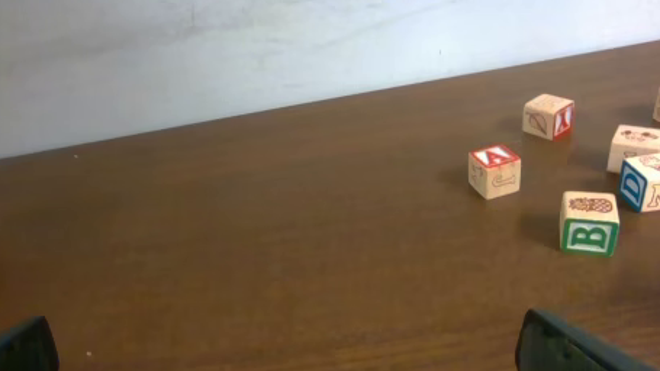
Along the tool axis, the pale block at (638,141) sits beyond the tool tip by 26 centimetres.
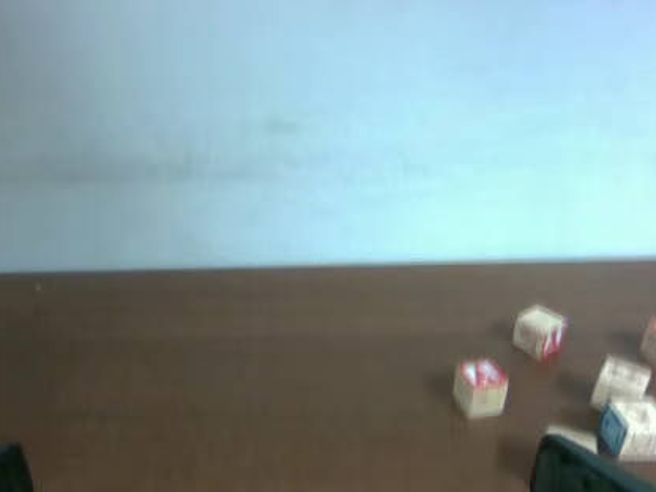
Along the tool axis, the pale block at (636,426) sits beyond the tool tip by 20 centimetres.
